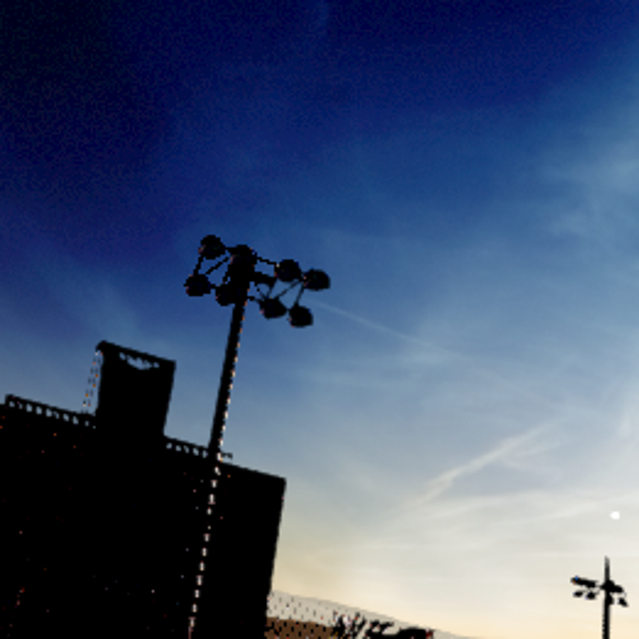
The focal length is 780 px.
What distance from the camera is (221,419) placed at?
1560 centimetres

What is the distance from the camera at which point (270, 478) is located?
4364 cm

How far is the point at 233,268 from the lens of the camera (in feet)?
53.5

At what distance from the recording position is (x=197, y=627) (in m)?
37.8

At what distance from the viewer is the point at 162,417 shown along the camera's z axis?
129 ft

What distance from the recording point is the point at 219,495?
41.9 m
